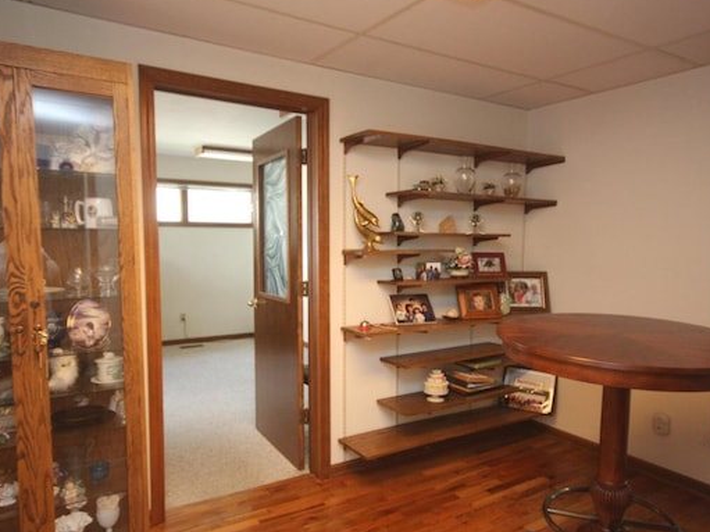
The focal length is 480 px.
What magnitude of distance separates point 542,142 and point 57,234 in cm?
314

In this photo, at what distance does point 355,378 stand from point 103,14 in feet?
7.38

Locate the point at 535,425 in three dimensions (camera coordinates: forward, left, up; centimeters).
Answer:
(358, -138, -122)

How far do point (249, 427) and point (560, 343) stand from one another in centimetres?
266

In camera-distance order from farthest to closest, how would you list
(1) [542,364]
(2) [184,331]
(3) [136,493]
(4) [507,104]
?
(2) [184,331], (4) [507,104], (3) [136,493], (1) [542,364]

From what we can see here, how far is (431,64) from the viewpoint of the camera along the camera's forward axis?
2683 millimetres

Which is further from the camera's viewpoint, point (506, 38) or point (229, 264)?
point (229, 264)

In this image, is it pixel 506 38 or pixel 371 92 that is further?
pixel 371 92

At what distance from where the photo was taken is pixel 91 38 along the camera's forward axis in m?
2.15

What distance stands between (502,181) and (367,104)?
3.90 feet

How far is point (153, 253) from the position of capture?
2339 millimetres

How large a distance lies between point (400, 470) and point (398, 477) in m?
0.09

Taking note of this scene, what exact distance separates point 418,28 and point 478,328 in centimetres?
208

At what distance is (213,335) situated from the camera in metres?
6.76

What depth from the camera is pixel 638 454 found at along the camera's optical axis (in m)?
2.92

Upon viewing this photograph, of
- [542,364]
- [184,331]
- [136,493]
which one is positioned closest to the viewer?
[542,364]

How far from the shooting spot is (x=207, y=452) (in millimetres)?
3231

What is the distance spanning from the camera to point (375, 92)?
9.60 feet

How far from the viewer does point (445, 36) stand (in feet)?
7.53

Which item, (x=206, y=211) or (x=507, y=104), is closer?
(x=507, y=104)

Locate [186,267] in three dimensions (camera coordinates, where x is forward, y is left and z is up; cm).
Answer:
(659, 230, -2)

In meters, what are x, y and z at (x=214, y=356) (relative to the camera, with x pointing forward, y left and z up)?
(5.89, 1.72, -1.11)

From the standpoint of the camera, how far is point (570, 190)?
332cm
